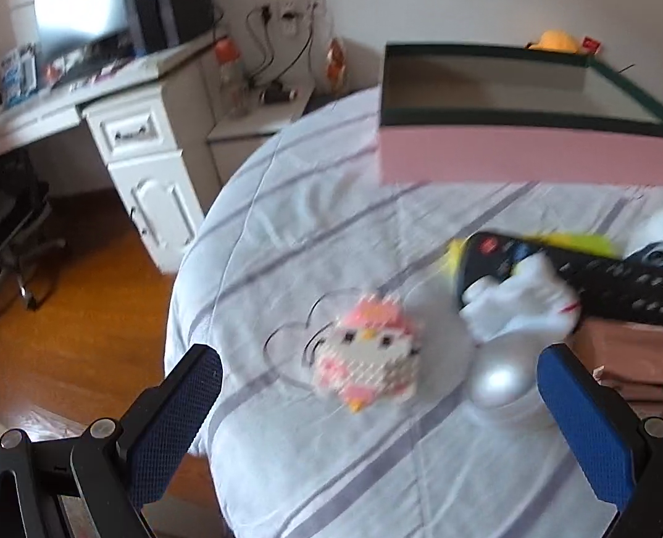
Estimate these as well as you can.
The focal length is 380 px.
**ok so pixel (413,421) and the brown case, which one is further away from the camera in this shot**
Pixel (413,421) is the more distant one.

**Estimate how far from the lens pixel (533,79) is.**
Maybe 39 centimeters.

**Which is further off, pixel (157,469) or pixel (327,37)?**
Probably pixel (327,37).

